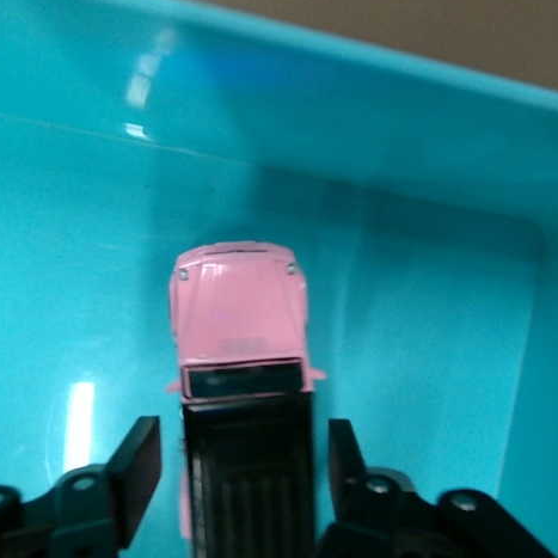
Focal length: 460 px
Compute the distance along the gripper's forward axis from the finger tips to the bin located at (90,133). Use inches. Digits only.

1.4

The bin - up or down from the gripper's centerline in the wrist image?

up

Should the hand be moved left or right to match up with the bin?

left

